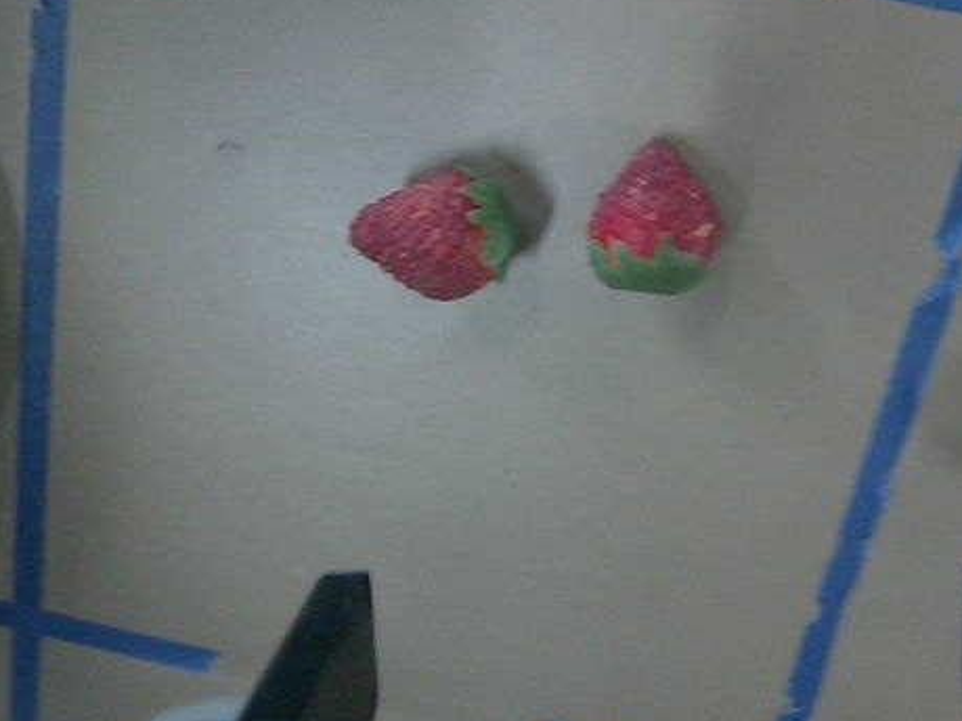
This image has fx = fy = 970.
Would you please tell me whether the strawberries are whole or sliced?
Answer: They are whole.
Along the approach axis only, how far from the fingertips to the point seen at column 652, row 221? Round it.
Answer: 7 cm
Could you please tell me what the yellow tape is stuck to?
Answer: The tape is blue, on a pale surface.
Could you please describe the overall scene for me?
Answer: Two red strawberries with green tops, possibly artificial, rest on a pale greyish surface. Strips of blue tape mark out an area around them. A dark object, likely part of the gripper, reaches in from the bottom edge.
